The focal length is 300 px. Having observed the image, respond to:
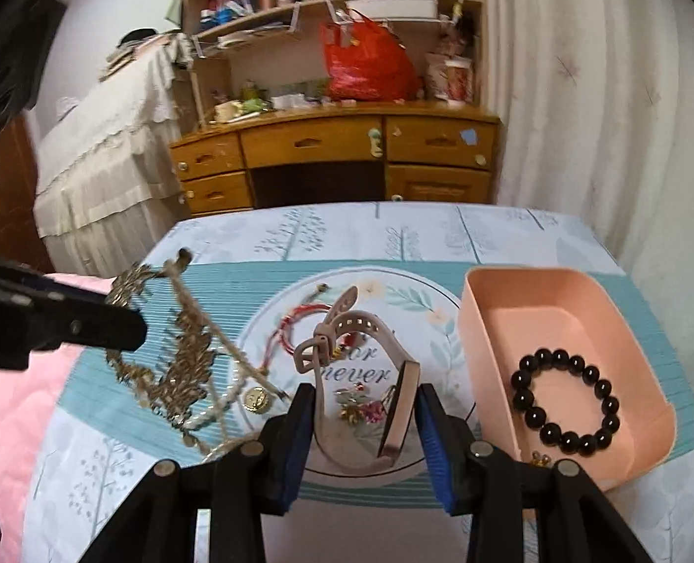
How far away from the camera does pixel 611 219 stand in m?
0.332

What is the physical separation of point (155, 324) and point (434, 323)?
10.92 inches

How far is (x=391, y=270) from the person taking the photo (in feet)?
0.967

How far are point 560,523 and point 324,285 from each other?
26.1cm

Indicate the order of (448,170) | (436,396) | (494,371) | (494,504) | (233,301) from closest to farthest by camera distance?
(494,504) < (436,396) < (494,371) < (233,301) < (448,170)

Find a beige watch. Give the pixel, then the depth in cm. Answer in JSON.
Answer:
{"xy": [360, 368], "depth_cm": 21.2}

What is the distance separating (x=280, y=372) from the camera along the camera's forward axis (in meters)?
0.216

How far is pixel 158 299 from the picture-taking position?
0.997 ft

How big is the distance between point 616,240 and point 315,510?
527 mm

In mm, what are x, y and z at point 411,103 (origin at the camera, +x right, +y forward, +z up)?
(211, 899, 624)

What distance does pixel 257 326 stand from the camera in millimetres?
255

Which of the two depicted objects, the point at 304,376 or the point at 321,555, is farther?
the point at 304,376

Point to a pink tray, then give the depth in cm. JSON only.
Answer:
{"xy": [562, 358], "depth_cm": 17.8}

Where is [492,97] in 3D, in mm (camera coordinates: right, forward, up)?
(463, 780, 625)

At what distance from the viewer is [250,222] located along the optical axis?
0.414m

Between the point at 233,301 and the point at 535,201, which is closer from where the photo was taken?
the point at 233,301

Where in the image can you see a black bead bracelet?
(562,402)

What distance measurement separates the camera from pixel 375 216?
0.385m

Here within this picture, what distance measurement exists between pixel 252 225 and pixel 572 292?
1.284ft

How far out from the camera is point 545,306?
0.759ft
